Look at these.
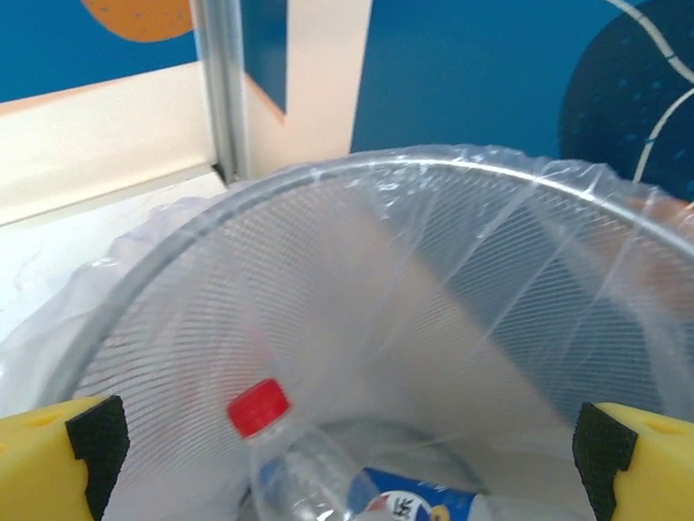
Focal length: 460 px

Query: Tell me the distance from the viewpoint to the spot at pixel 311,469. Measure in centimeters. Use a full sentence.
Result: The photo places the spot at pixel 311,469 at a depth of 24.9 cm.
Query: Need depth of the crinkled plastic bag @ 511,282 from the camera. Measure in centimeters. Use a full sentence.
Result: From the viewpoint of this photo, the crinkled plastic bag @ 511,282 is 23.9 cm away.
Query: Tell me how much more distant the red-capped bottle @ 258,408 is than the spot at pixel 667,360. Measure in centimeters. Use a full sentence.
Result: The front-to-back separation from the spot at pixel 667,360 back to the red-capped bottle @ 258,408 is 4.1 cm.
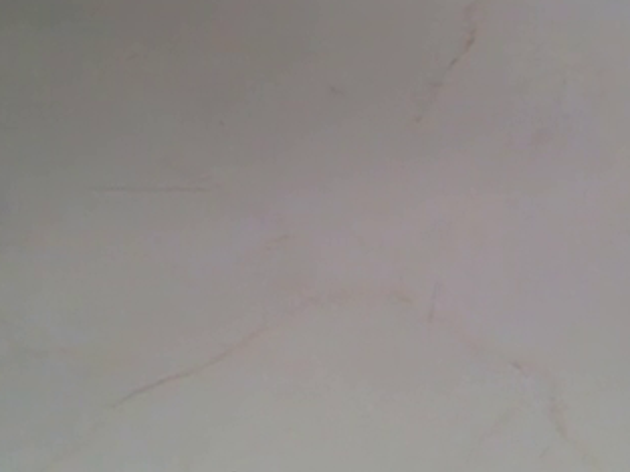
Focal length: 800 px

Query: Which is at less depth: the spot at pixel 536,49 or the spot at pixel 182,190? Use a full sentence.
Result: Between the spot at pixel 536,49 and the spot at pixel 182,190, the one closer to the camera is the spot at pixel 182,190.
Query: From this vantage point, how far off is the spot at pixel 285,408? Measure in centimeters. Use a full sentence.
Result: The distance between the lens and the spot at pixel 285,408 is 20.4 cm.
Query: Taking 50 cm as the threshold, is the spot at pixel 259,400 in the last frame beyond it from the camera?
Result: No
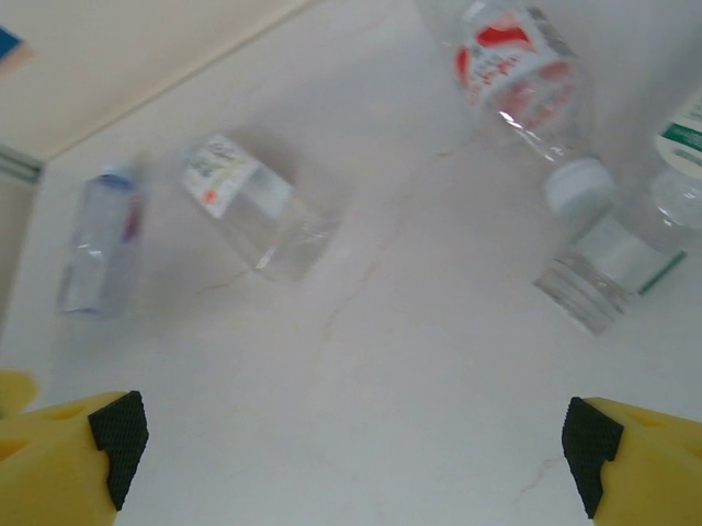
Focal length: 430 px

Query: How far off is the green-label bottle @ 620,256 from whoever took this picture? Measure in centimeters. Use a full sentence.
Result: The depth of the green-label bottle @ 620,256 is 19.9 cm.
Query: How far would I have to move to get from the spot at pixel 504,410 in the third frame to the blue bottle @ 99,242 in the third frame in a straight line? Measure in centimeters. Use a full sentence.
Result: The Euclidean distance from the spot at pixel 504,410 in the third frame to the blue bottle @ 99,242 in the third frame measures 42.3 cm.
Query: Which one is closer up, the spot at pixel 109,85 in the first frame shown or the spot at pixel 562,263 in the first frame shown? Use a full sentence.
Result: For the spot at pixel 109,85 in the first frame shown versus the spot at pixel 562,263 in the first frame shown, closer to the camera is the spot at pixel 562,263 in the first frame shown.
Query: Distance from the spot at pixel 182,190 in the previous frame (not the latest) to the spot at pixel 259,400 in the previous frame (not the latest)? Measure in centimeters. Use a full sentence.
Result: A string stretched from the spot at pixel 259,400 in the previous frame (not the latest) to the spot at pixel 182,190 in the previous frame (not the latest) would measure 5.6 cm.
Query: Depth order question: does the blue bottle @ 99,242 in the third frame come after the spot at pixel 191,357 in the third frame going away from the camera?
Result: Yes
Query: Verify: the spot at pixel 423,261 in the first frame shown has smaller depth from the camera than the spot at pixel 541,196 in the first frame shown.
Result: No
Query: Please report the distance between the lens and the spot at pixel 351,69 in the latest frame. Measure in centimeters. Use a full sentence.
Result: Relative to the camera, the spot at pixel 351,69 in the latest frame sits at a depth of 39.3 cm.
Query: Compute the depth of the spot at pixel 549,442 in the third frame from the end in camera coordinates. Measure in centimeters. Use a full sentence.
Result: In camera coordinates, the spot at pixel 549,442 in the third frame from the end has a depth of 28.2 cm.
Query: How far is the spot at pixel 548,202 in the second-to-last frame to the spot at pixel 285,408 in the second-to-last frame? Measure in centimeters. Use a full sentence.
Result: As the crow flies, the spot at pixel 548,202 in the second-to-last frame to the spot at pixel 285,408 in the second-to-last frame is 10.2 cm.
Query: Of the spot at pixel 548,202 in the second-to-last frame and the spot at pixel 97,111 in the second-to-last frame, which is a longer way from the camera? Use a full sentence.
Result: Of the spot at pixel 548,202 in the second-to-last frame and the spot at pixel 97,111 in the second-to-last frame, the camera is farther from the spot at pixel 548,202 in the second-to-last frame.
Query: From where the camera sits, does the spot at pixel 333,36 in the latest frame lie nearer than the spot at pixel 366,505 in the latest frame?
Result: No
